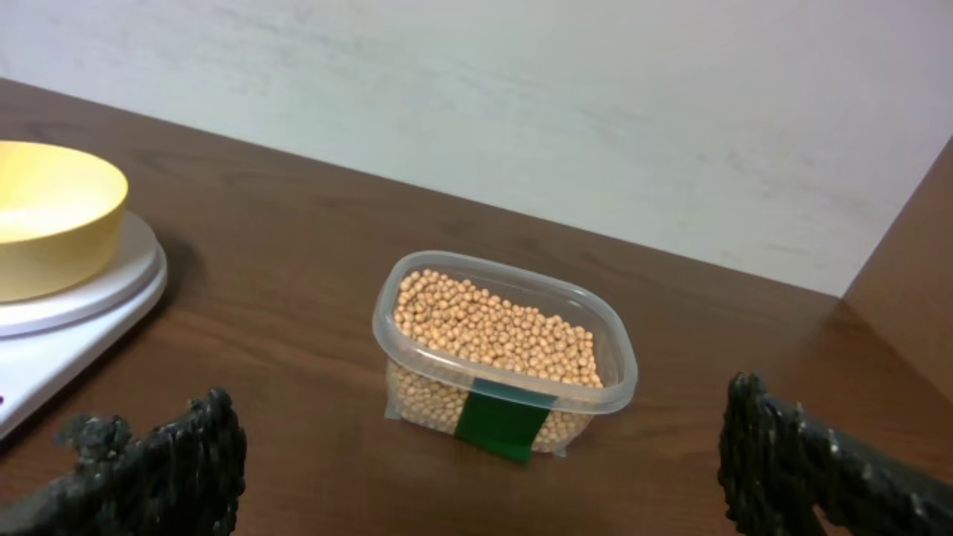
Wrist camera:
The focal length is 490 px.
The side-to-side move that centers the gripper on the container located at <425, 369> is 25 millimetres to the left.
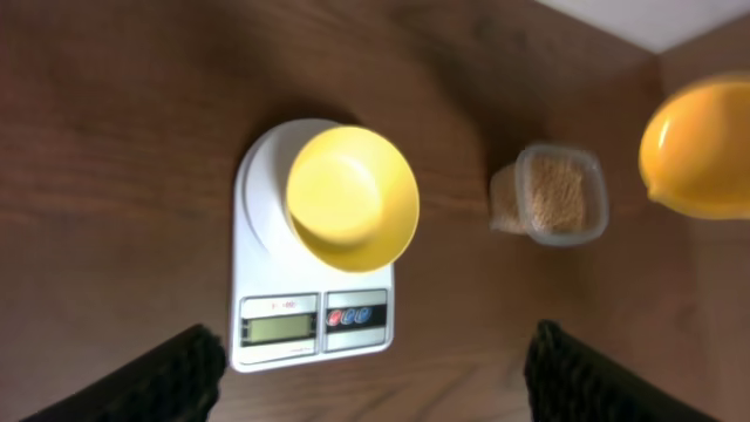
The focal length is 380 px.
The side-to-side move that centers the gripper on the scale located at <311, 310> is 59 millimetres to the left.
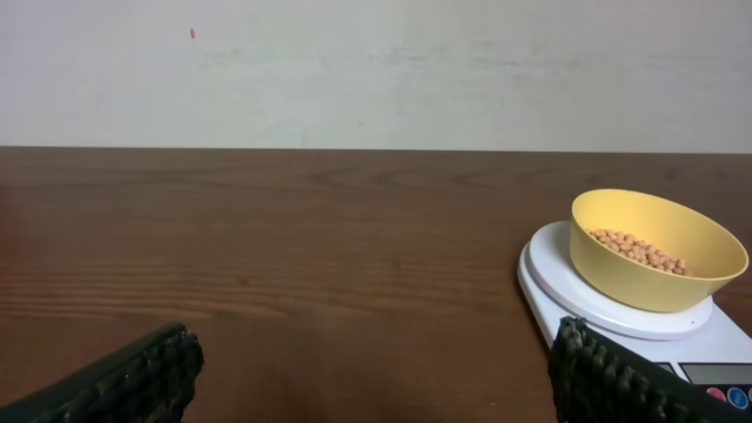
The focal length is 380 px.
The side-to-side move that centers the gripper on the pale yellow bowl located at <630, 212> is 227 millimetres to the right.
